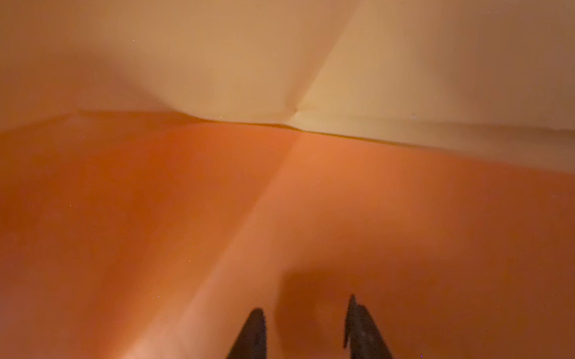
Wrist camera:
Please tell me the depth of the spot at pixel (414, 132) as seen from the camera.
(a) 26.0 cm
(b) 16.9 cm
(c) 11.0 cm
c

Please tell me the depth of the spot at pixel (321, 5) as seen from the camera.
(a) 10.4 cm
(b) 15.5 cm
a

Please tell me the depth of the spot at pixel (512, 79) as seen from the camera.
(a) 10.8 cm
(b) 15.7 cm
a

Please tell me the depth of the spot at pixel (352, 275) as seen from the camera.
(a) 18.0 cm
(b) 11.5 cm
(c) 28.1 cm
(d) 43.8 cm
b

Please tell me the depth of the spot at pixel (252, 80) as seen from the camera.
(a) 7.1 cm
(b) 16.2 cm
(c) 10.7 cm
(d) 24.4 cm
c

Please tell me the depth of the spot at pixel (204, 319) as seen from the camera.
(a) 1.2 cm
(b) 2.5 cm
(c) 5.5 cm
(d) 11.7 cm
d

Measure how far the spot at pixel (204, 319) and the spot at pixel (512, 79) are from each other.
(a) 6.3 cm
(b) 12.8 cm
(c) 26.1 cm
(d) 53.2 cm
b

Depth of the spot at pixel (232, 70) from the viewer?
(a) 10.6 cm
(b) 5.7 cm
a

